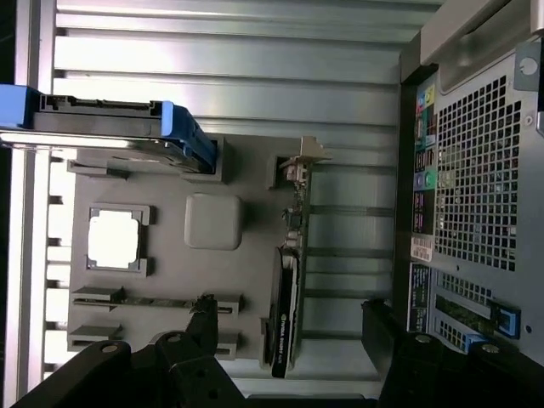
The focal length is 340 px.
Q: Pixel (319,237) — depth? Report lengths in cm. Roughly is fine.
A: 32 centimeters
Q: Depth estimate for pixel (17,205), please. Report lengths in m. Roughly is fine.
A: 0.31 meters
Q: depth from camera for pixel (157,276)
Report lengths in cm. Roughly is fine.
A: 31 centimeters
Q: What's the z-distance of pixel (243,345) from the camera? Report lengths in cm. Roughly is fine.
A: 31 centimeters
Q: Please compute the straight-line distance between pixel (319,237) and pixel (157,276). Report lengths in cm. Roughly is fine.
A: 16 centimeters
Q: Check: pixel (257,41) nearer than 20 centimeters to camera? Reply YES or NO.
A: NO
